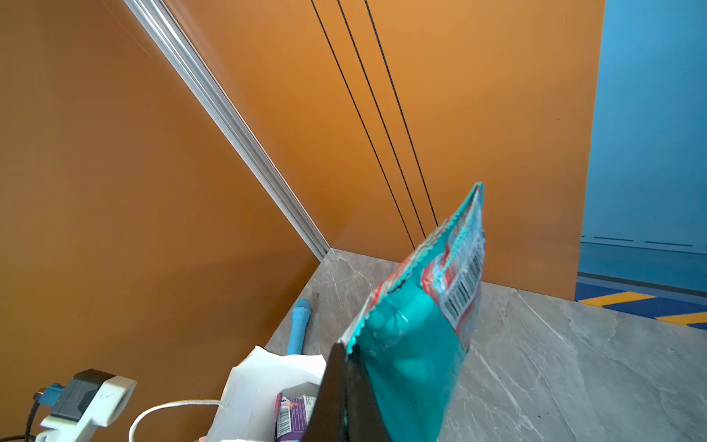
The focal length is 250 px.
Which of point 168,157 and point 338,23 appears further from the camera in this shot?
point 168,157

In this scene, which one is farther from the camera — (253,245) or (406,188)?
(253,245)

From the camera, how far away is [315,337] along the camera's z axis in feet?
2.03

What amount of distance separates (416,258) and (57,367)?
0.66 metres

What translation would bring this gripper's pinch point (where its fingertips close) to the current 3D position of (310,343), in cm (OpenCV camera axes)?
(-8.4, 24.7, 51.8)

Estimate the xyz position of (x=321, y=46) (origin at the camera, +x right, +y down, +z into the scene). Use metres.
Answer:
(-0.034, -0.230, 0.363)

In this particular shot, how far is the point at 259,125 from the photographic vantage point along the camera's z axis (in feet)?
1.90

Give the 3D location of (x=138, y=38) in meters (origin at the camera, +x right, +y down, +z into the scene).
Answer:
(-0.395, -0.316, 0.476)

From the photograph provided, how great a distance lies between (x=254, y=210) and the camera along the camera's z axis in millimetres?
670

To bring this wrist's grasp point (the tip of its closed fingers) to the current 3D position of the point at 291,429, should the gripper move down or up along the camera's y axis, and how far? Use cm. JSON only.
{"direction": "down", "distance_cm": 20.8}

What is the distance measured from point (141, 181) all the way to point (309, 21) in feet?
1.41

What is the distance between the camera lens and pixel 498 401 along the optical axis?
381 millimetres

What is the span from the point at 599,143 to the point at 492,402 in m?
0.36

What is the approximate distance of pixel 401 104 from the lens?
357mm

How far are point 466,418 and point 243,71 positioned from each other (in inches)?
26.97

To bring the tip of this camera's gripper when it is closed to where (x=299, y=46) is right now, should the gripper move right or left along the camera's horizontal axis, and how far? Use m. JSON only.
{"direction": "left", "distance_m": 0.069}

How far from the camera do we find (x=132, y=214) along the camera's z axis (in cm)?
48.6

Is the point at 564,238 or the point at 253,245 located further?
the point at 253,245

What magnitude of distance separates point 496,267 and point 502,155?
23.9cm

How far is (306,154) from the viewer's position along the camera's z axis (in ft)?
1.84

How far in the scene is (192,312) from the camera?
57.7 centimetres

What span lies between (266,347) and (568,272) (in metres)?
0.67

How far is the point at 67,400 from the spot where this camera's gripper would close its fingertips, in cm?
29.1

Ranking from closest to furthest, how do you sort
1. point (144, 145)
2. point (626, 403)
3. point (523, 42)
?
point (523, 42)
point (626, 403)
point (144, 145)

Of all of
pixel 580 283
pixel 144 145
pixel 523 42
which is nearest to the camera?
pixel 523 42

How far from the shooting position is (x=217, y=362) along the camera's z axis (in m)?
0.62

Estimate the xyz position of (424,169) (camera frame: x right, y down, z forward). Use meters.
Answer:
(0.133, -0.070, 0.414)
